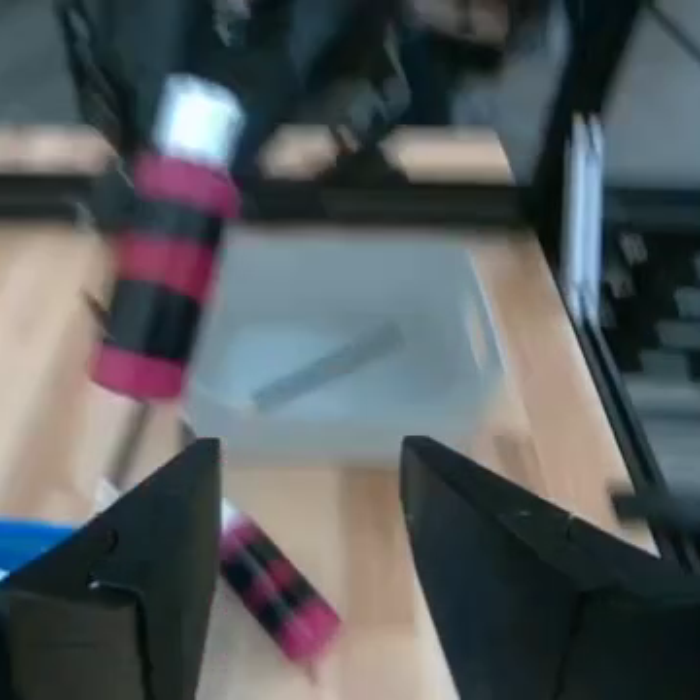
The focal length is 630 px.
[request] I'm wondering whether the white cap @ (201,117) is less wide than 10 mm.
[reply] no
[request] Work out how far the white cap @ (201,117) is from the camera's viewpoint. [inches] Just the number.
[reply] 7.8
